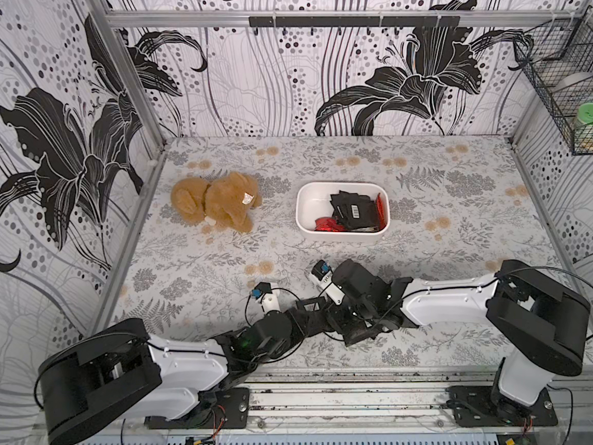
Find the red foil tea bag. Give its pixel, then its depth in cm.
(321, 223), 100.2 cm
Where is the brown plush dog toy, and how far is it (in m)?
(230, 201), 0.943 m
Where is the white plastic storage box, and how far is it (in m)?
(312, 199), 1.067 m
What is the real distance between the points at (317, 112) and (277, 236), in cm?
42.4
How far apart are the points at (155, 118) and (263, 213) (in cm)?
48.2
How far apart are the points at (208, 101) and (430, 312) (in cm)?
88.3
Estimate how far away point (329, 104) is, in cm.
117.8
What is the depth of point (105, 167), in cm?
97.3
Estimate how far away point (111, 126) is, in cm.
100.5
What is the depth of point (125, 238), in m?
1.07
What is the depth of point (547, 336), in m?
0.46
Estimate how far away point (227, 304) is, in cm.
89.7
